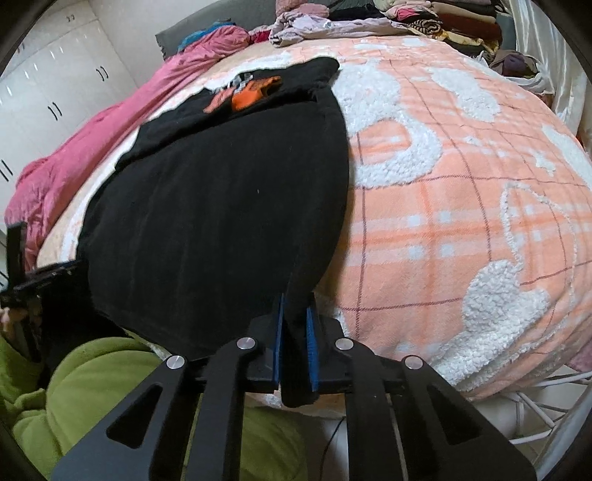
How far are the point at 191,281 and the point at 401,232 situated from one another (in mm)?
141

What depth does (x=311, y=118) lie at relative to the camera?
0.190m

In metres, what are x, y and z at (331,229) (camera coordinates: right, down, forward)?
(0.020, -0.008, 0.125)

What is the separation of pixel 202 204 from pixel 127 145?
0.528 meters

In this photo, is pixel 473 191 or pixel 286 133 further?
pixel 286 133

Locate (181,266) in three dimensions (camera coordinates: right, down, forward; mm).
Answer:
(-85, 18, 155)

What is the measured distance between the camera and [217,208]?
0.163 meters

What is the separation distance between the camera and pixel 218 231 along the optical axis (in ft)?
0.508

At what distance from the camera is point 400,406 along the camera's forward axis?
5.1 cm

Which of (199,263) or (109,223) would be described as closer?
(199,263)

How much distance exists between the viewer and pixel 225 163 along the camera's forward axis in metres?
0.190

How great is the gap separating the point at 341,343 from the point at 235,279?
0.086 metres

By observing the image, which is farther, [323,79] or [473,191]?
[323,79]

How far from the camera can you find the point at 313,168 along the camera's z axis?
153 mm

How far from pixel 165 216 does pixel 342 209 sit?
0.502 feet

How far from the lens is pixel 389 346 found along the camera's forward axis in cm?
10.8

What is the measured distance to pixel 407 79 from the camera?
0.207 meters

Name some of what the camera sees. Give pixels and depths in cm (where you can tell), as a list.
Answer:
- white wardrobe doors [55, 92]
- black garment [221, 207]: 16.3 cm
